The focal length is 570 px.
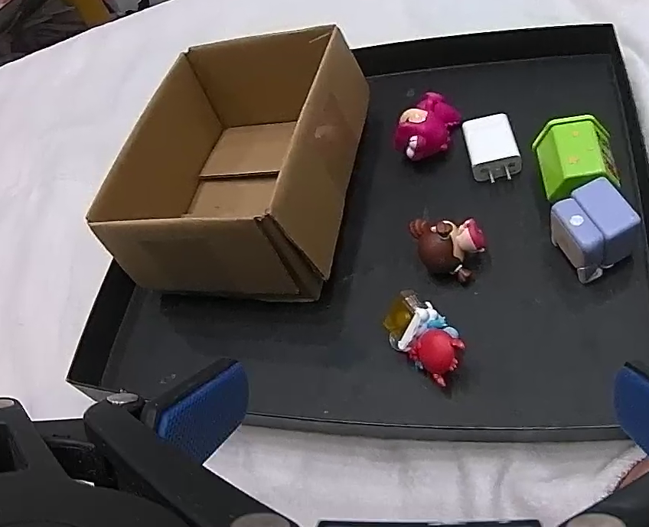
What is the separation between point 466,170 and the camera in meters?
0.420

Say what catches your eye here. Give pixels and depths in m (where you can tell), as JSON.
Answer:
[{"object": "cardboard box", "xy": [229, 181], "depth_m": 0.483}, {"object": "black tray", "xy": [643, 212]}]

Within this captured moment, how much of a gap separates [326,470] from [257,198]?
22.6 centimetres

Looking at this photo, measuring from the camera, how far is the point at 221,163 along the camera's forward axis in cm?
49.6

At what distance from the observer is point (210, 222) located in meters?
0.328

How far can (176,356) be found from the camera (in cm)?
41.1

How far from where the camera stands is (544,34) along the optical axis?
44.1 cm

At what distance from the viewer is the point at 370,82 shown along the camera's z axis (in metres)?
0.518

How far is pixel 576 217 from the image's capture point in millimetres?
318

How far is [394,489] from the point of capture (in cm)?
31.3

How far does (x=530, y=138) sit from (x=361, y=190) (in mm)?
139

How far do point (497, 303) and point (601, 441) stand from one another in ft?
0.369

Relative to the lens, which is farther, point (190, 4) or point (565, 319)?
point (190, 4)

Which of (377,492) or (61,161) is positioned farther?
(61,161)

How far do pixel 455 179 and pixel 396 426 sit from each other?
20.0 centimetres

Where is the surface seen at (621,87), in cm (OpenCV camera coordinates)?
(23.7, -14.3, 40.1)

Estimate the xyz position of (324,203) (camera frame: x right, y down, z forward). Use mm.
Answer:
(0, -39, 371)

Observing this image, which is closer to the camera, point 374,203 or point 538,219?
point 538,219
